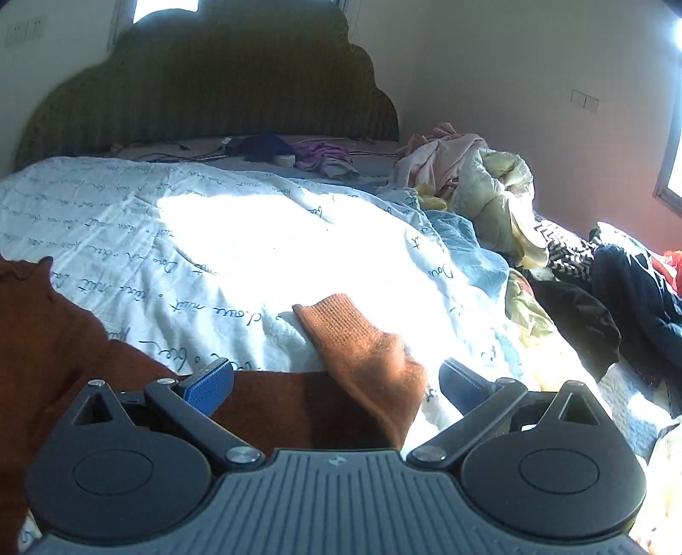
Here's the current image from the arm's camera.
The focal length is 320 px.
Which of the green headboard near column 213, row 86 and the white script-printed cover near column 213, row 239 is at the front, depth-wise?
the white script-printed cover
How big is the depth gap between the point at column 371, row 39 and the point at column 133, row 85?
around 649 mm
Where along the depth axis is the point at column 476, row 58, counting from the camera?
around 1496 mm
